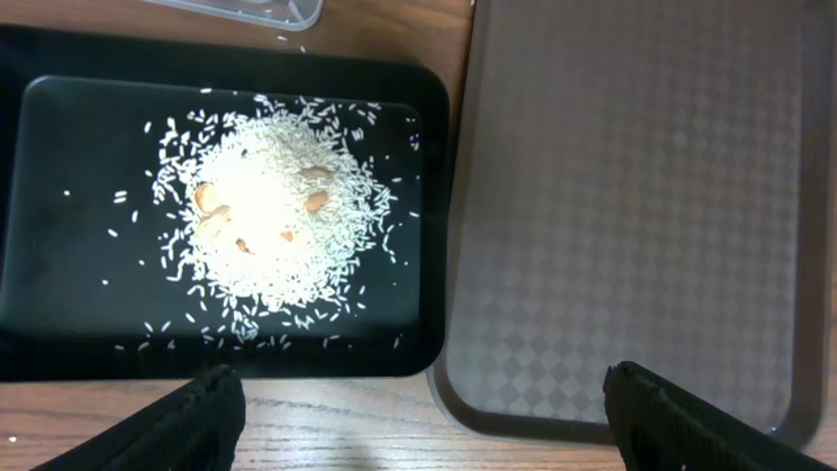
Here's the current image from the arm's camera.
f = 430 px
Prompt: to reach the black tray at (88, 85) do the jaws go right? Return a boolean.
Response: False

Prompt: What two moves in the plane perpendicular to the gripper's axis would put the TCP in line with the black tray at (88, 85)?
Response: Left by 209 millimetres; up by 41 millimetres

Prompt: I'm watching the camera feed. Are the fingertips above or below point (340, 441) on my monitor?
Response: Above

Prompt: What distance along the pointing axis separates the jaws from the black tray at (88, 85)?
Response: 206 millimetres

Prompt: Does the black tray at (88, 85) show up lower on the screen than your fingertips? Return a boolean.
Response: False

